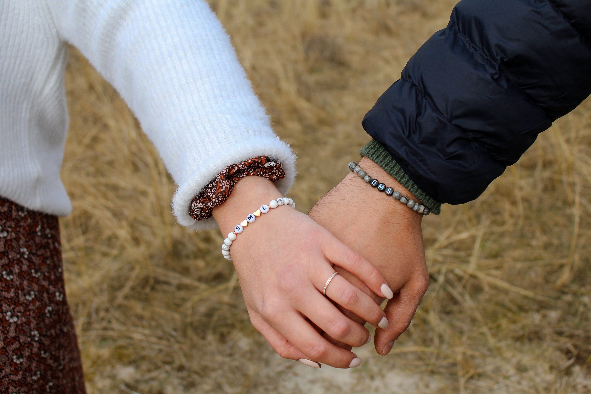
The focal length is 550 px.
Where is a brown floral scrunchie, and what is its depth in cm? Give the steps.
Location: (229, 183)
Opposite edges: (188, 211), (277, 161)
Span in the image = √((277 − 188)² + (211 − 161)²) = 102 px
Physical span ≈ 7.8 cm
Distance = focal length × physical span / span in the image = 550 × 7.8 / 102 = 42.1 cm
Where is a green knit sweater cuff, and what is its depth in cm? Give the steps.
Location: (397, 173)
Opposite edges: (366, 144), (440, 212)
Span in the image = √((440 − 366)² + (212 − 144)²) = 100 px
Physical span ≈ 8.2 cm
Distance = focal length × physical span / span in the image = 550 × 8.2 / 100 = 45.1 cm
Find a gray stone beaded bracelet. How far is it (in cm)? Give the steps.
Location: (388, 190)
Opposite edges: (348, 165), (428, 214)
Span in the image = √((428 − 348)² + (214 − 165)²) = 94 px
Physical span ≈ 7.5 cm
Distance = focal length × physical span / span in the image = 550 × 7.5 / 94 = 43.9 cm
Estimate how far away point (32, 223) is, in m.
0.462
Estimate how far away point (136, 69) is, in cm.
42.3
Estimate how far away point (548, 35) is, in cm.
37.1
